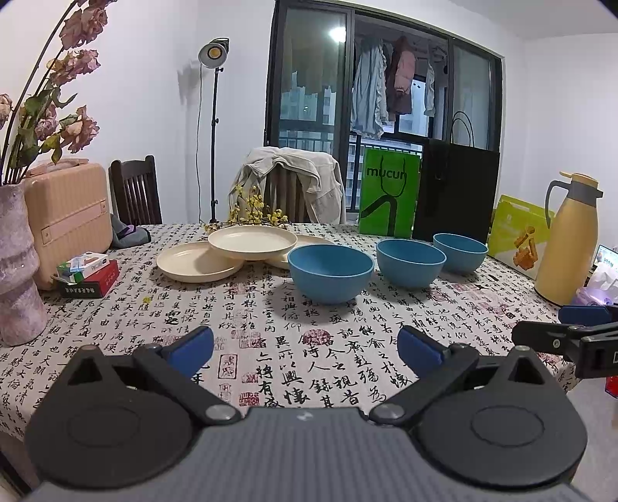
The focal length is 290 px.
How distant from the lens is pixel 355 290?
475mm

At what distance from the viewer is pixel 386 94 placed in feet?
8.996

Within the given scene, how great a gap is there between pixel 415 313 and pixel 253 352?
29.1 centimetres

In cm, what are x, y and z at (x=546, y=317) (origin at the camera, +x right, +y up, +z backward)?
(52.9, -13.2, -46.2)

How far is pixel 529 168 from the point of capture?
235.6cm

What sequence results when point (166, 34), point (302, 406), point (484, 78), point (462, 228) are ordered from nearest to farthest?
1. point (302, 406)
2. point (462, 228)
3. point (166, 34)
4. point (484, 78)

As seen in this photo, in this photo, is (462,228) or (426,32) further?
(426,32)

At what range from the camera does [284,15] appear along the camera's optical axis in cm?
179.5

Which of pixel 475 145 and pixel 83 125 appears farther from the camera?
pixel 475 145

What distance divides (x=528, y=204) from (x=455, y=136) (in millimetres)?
2232

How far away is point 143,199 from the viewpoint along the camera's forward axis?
120.5 cm

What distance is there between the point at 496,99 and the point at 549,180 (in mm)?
1023

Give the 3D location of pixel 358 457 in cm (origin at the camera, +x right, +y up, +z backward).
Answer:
(1.0, -3.8, -4.5)

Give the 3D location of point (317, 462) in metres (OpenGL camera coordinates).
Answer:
(0.002, -0.039, -0.045)

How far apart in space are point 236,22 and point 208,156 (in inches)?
45.80

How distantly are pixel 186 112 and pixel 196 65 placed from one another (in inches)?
15.02

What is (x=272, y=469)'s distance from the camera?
0.042 m

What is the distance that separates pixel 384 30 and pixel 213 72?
1940mm

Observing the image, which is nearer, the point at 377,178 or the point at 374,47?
the point at 377,178

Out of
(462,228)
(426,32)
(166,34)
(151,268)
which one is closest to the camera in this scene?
(151,268)

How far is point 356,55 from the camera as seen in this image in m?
2.592

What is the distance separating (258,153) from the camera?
1496 mm

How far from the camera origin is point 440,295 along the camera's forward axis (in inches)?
21.89
